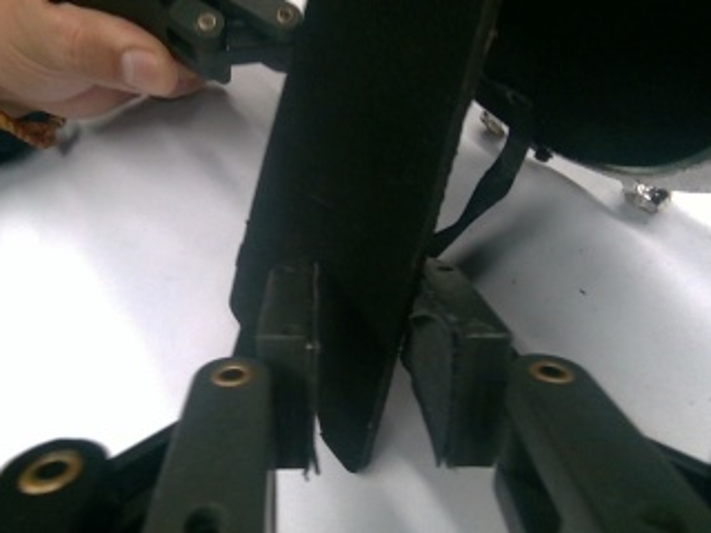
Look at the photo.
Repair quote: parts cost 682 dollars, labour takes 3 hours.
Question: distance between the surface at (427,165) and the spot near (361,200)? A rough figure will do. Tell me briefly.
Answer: I get 16 mm.

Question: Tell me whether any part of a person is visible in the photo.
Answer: Yes, a hand.

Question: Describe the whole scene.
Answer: A dark gripper with brass-coloured rings at its joints reaches in from the bottom, with its jaws on either side of a long, flat black piece. Behind it is a white surface, with a person's fingers at the upper left near another dark jointed part. At the upper right is a large dark object with a pale rim and shiny metal bits along its edge.

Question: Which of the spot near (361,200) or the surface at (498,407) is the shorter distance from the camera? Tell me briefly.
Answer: The surface at (498,407) is closest.

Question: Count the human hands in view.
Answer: There is one human hand in view.

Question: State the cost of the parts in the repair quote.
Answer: 682 dollars

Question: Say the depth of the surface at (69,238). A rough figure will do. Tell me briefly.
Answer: Looks like 200 mm.

